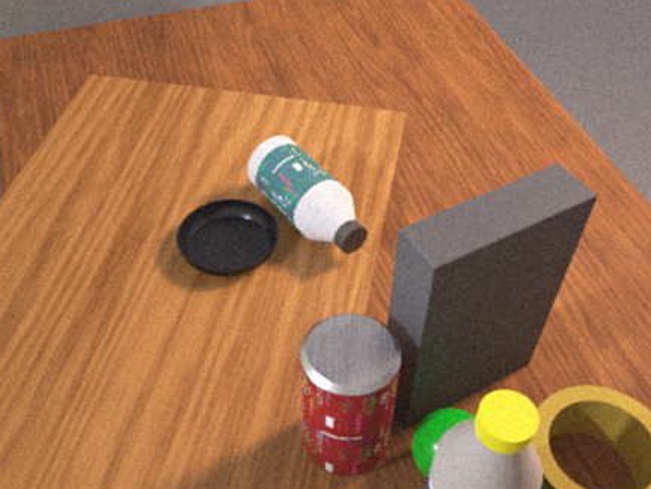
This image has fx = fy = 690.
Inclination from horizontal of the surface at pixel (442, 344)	90°
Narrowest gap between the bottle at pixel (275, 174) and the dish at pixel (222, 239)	0.3 inches
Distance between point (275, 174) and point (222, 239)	3.2 inches
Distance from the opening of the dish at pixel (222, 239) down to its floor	0.6 inches
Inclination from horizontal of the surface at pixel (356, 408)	90°
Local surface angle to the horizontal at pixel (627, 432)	90°
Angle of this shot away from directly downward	44°
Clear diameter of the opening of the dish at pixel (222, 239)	3.7 inches
